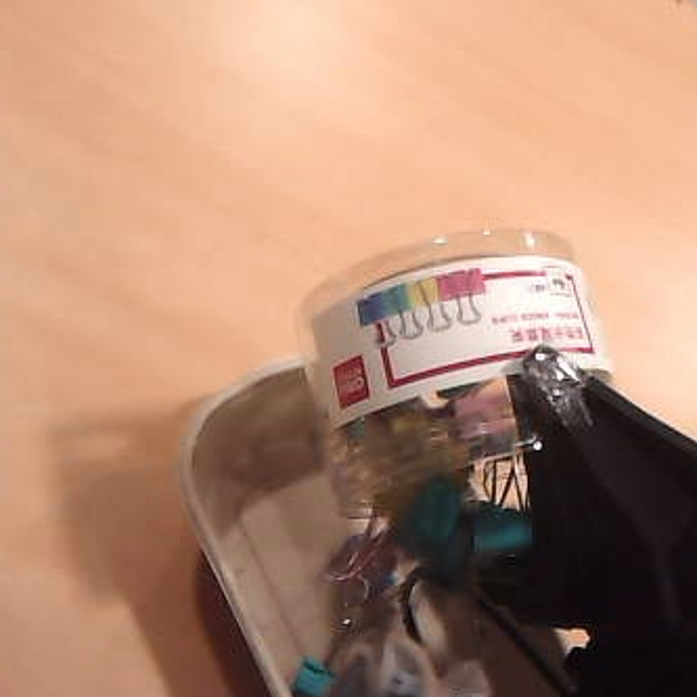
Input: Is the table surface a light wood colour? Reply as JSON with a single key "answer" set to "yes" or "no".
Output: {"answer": "yes"}
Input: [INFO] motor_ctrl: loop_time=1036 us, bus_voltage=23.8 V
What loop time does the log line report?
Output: The log line reports a loop time of 1036 us.
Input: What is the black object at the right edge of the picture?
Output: a gripper finger
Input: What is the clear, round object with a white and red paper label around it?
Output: a plastic tub
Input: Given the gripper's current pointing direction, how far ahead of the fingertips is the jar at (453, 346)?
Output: 6.8 in
